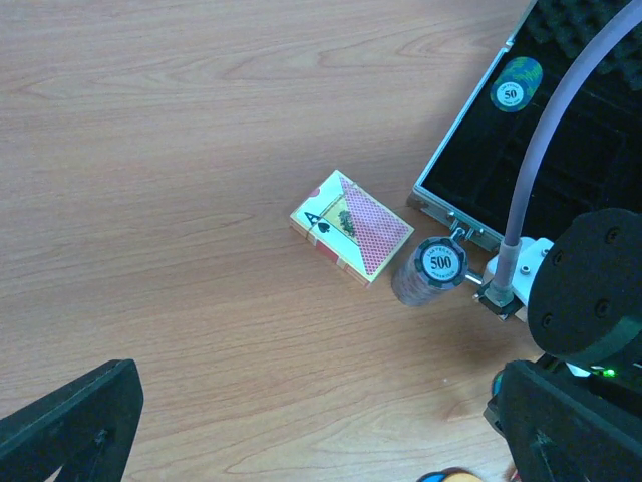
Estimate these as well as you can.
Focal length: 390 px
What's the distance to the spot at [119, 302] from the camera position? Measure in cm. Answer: 32.8 cm
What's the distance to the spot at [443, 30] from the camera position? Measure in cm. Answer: 45.8 cm
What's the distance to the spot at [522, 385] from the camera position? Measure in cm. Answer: 8.4 cm
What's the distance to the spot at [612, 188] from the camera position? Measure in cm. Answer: 37.2 cm
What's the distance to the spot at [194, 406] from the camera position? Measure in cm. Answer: 30.3 cm
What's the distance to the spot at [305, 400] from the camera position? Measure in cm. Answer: 30.9 cm
